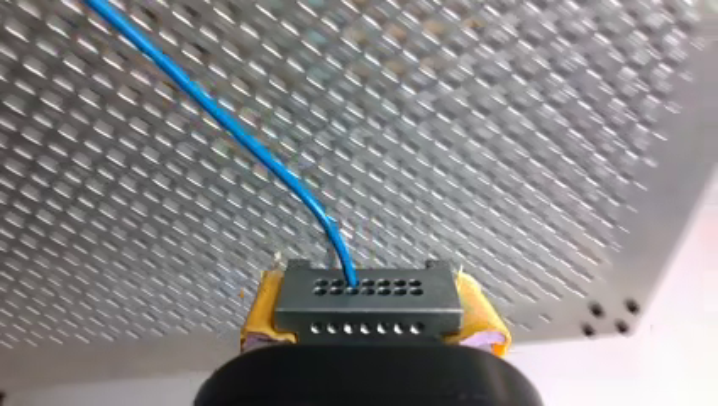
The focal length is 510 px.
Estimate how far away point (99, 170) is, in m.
0.304
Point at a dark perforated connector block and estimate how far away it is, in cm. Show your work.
Pixel: (402, 305)
Endpoints: (278, 301), (459, 301)
Size in the image = 459 − 278 = 181 px
Physical size ≈ 4.0 cm
Depth = focal length × physical size ÷ size in the image = 510 × 4.0 ÷ 181 = 11.3 cm
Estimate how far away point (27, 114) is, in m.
0.277
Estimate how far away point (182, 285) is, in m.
0.378
